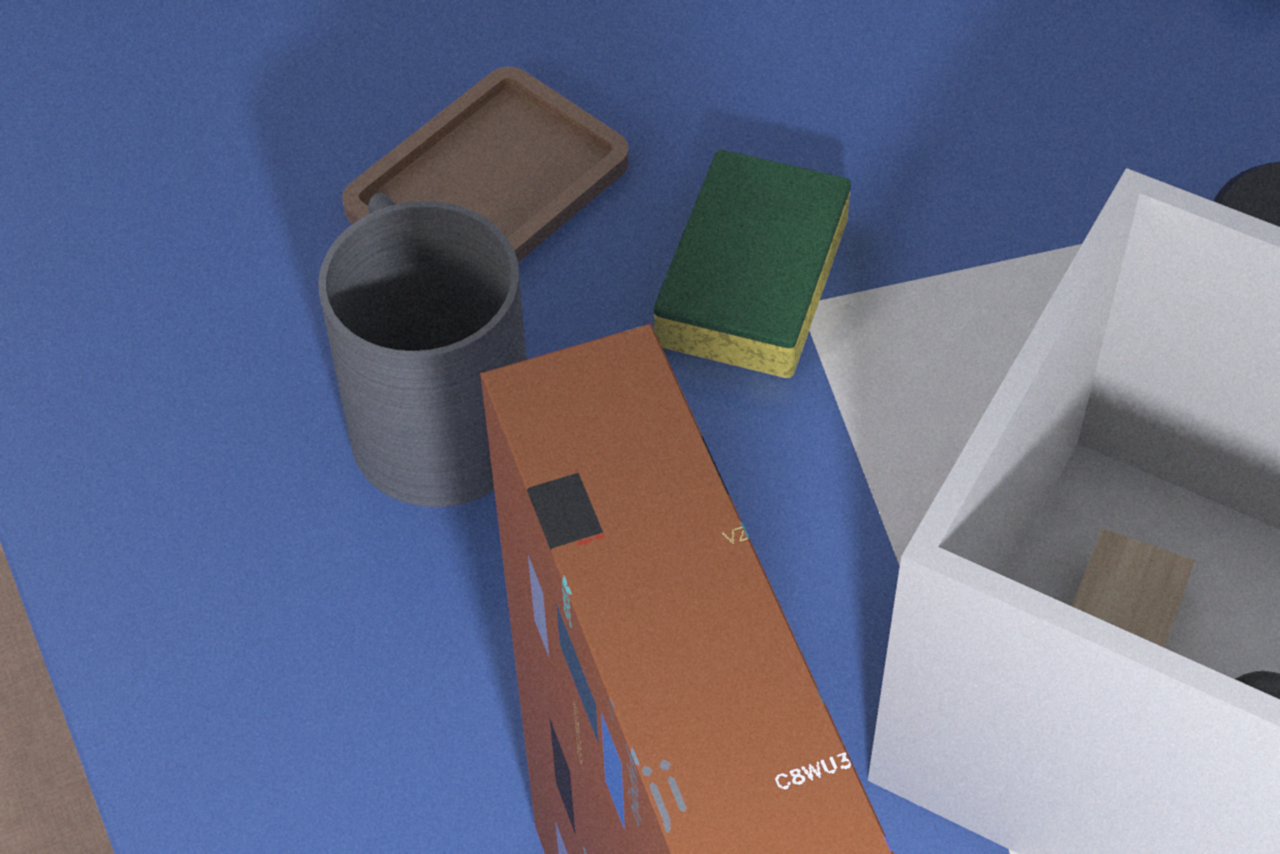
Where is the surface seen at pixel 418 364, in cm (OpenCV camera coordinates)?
(-8.8, -2.5, 90.8)

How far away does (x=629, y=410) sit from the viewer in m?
0.647

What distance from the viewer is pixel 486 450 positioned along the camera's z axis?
97.1 centimetres

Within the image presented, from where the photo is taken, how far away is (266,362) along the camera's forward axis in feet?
3.413

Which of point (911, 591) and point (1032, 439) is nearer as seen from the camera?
point (911, 591)

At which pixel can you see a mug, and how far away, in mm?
(421,305), 1003 mm

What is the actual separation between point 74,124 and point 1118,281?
52.7 cm

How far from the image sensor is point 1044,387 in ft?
2.784

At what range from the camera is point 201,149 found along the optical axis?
111.6 cm

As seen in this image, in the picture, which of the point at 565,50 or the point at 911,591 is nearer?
the point at 911,591

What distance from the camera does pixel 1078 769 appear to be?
2.696 feet

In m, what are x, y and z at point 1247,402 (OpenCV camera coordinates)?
(0.247, -0.010, 0.925)

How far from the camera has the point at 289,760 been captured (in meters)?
0.923

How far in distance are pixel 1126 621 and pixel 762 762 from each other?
0.382 meters

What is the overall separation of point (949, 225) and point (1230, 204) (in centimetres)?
13.0

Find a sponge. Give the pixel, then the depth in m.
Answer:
(752, 263), 1.032 m

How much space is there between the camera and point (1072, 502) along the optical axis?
38.80 inches

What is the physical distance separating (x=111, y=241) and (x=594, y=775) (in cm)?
51.2

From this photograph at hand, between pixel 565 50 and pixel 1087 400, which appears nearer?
pixel 1087 400
